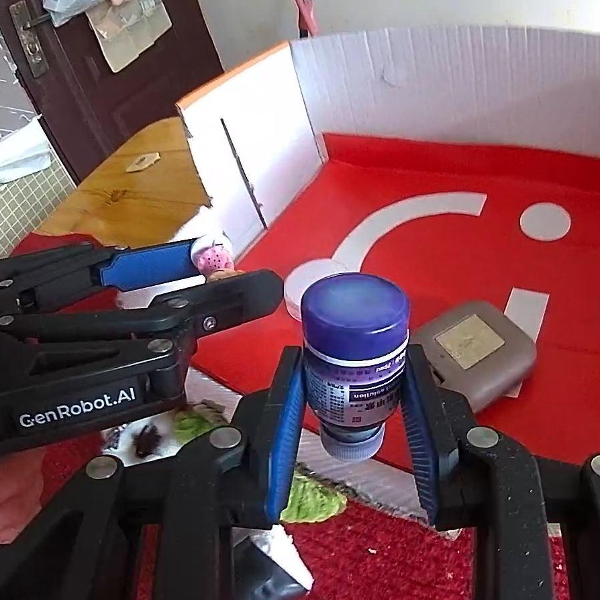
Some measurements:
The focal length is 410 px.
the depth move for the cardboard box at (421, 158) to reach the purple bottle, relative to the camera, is closer
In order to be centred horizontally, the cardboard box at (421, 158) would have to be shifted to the left.
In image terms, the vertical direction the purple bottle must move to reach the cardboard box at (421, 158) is up.
